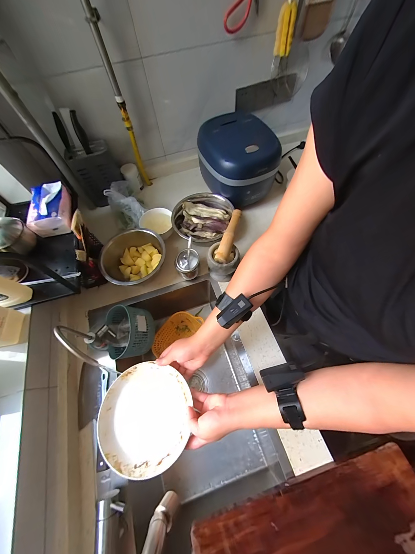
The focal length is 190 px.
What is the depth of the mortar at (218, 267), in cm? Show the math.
Opposite edges: (219, 243), (219, 282)
True size ≈ 12.9 cm
Size in pixels = 282 − 243 = 39 px
Depth = focal length × true size ÷ size in pixels = 190 × 12.9 ÷ 39 = 62.8 cm
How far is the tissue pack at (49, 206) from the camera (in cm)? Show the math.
Opposite edges: (49, 183), (49, 237)
True size ≈ 16.4 cm
Size in pixels = 237 − 183 = 54 px
Depth = focal length × true size ÷ size in pixels = 190 × 16.4 ÷ 54 = 57.7 cm
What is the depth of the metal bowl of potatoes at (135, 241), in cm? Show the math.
Opposite edges: (99, 257), (165, 257)
True size ≈ 22.3 cm
Size in pixels = 165 − 99 = 66 px
Depth = focal length × true size ÷ size in pixels = 190 × 22.3 ÷ 66 = 64.2 cm
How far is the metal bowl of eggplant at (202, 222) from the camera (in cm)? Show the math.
Opposite edges: (171, 216), (231, 216)
True size ≈ 22.6 cm
Size in pixels = 231 − 171 = 60 px
Depth = focal length × true size ÷ size in pixels = 190 × 22.6 ÷ 60 = 71.6 cm
